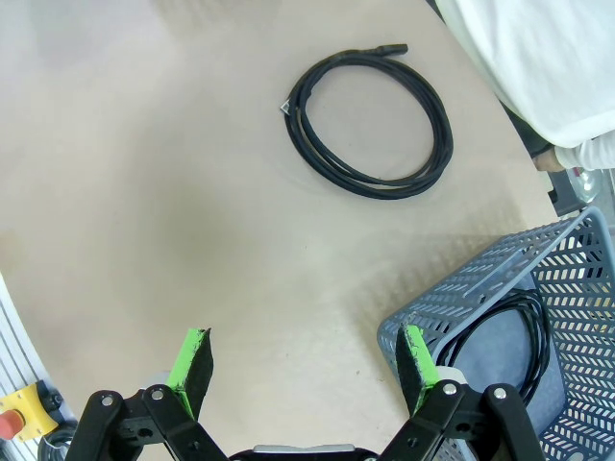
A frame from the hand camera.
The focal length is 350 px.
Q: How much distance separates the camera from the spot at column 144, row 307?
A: 11.3 inches
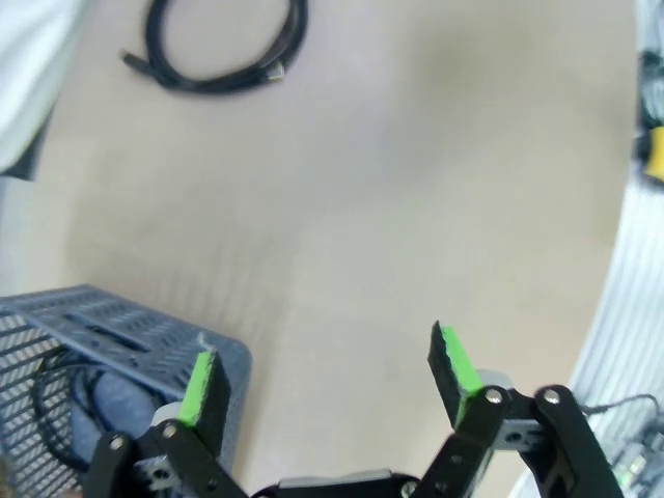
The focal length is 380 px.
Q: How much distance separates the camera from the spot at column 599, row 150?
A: 11.2 inches
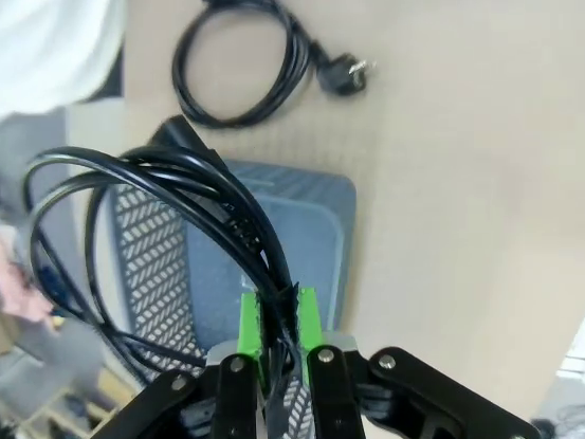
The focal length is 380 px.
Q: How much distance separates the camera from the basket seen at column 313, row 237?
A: 16.3 inches
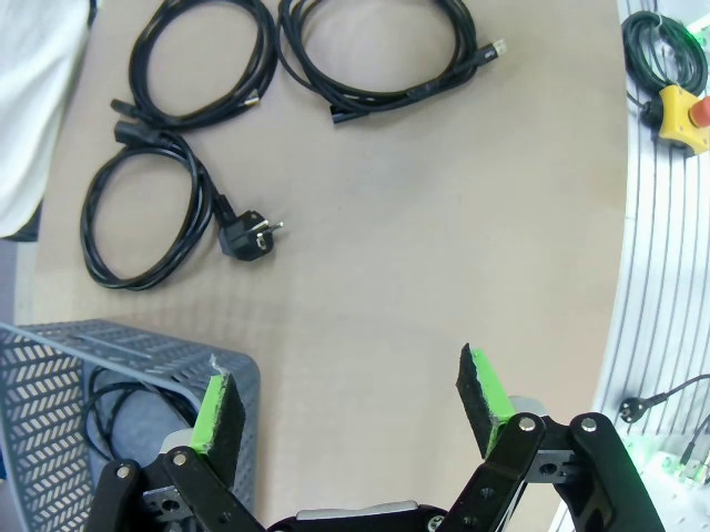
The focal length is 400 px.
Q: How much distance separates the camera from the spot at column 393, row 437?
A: 12.8 inches
